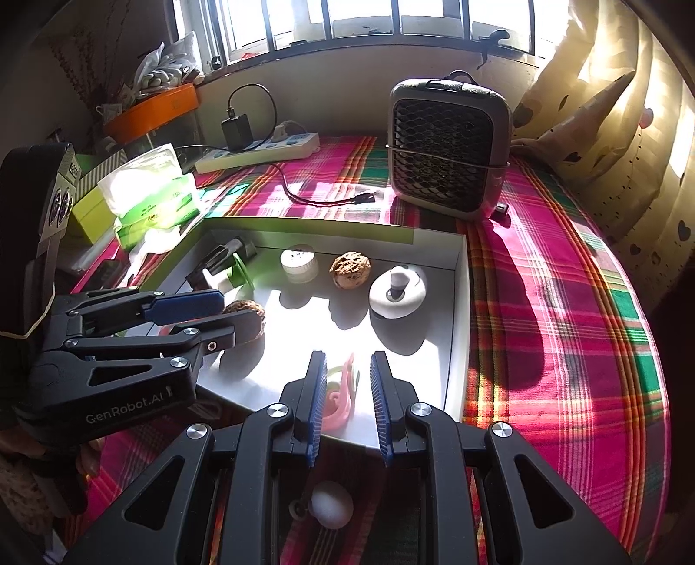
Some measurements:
### hey which is further back, pixel x=523, y=169 or pixel x=481, y=379
Pixel x=523, y=169.

### Who's farther from the camera here, pixel x=360, y=496 or pixel x=378, y=138?
Pixel x=378, y=138.

### Tell me the distance between pixel x=309, y=181 and pixel x=429, y=361.
27.3 cm.

### Could you work out the distance between pixel x=378, y=138 and pixel x=481, y=379?
45.5 cm.

### How much larger is the depth of pixel x=307, y=77 than that of pixel x=309, y=181?
10.4 cm.

### Please tell me the depth of pixel x=429, y=361 as seen from the camera.
15.1 cm.

